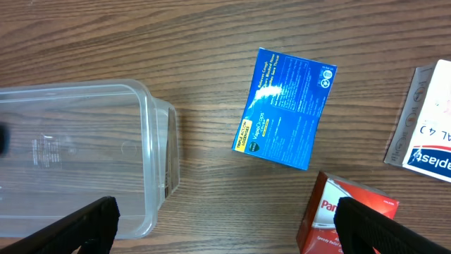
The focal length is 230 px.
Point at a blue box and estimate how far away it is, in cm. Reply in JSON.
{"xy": [292, 80], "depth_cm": 23.5}
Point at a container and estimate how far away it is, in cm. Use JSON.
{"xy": [91, 137], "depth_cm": 30.1}
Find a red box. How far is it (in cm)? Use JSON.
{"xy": [317, 239], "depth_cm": 23.1}
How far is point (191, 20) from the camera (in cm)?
28.0
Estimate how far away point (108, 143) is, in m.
0.30
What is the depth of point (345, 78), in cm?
25.5
